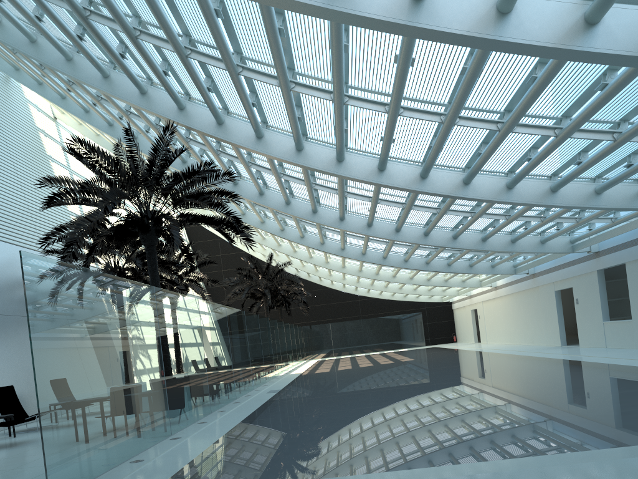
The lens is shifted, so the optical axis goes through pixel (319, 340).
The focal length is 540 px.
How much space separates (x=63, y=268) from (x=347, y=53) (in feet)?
17.3

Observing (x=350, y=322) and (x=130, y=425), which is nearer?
(x=130, y=425)

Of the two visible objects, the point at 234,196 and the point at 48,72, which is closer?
the point at 234,196

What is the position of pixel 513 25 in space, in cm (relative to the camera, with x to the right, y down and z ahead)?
(213, -347, 598)

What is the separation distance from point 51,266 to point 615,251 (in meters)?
16.3

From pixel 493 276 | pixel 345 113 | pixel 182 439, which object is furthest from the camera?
pixel 493 276

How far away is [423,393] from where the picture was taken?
1186 centimetres

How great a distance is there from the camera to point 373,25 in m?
6.19

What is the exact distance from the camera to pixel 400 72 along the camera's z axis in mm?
7694

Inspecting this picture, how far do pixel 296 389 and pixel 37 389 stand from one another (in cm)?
1140

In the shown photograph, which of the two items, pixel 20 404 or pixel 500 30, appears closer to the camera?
pixel 500 30

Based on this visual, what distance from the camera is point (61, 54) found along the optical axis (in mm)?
12527

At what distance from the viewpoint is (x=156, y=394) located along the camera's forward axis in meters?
9.04

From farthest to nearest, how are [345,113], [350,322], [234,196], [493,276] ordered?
[350,322] > [493,276] > [234,196] > [345,113]

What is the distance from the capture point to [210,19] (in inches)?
304

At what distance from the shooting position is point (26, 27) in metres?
12.1

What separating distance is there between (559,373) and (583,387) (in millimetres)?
2922

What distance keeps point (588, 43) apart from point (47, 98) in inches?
729

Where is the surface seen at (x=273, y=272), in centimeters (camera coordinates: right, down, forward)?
(-263, -398, 3160)

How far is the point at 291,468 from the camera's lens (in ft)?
20.1

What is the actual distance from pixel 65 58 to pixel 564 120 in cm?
1091

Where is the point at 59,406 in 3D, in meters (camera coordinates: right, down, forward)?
(-2.88, 0.73, 6.03)

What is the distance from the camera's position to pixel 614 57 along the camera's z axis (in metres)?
5.99
